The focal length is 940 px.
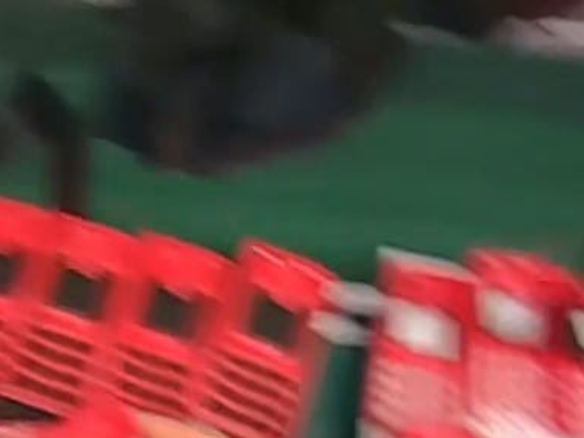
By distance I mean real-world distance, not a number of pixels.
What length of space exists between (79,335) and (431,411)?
0.847 feet

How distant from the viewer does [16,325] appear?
58.8 centimetres

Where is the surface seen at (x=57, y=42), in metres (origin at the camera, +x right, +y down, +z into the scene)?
(-0.088, -0.067, 0.343)

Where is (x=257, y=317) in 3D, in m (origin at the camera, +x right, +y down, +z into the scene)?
(-0.025, 0.066, 0.643)

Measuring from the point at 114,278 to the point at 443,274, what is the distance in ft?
0.866

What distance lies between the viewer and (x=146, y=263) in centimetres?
62.0

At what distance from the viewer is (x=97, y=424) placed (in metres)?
0.505

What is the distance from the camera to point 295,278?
0.646 meters

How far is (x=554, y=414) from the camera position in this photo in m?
0.738

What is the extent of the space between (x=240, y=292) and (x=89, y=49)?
0.311 m

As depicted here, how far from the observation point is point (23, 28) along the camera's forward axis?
1.103 ft

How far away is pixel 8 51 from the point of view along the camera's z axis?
343mm

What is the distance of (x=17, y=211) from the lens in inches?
24.04

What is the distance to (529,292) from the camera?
740 mm

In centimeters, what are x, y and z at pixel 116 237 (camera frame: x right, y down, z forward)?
(-11.8, 1.3, 62.2)

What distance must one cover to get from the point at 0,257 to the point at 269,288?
17.9cm
